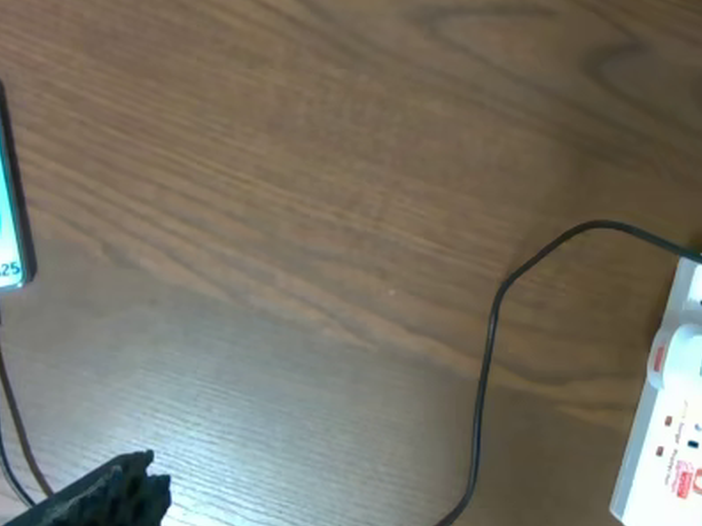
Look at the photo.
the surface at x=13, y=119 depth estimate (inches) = 17.3
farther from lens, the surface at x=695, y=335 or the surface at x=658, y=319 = surface at x=658, y=319
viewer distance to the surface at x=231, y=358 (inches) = 16.7
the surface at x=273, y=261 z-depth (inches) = 16.8
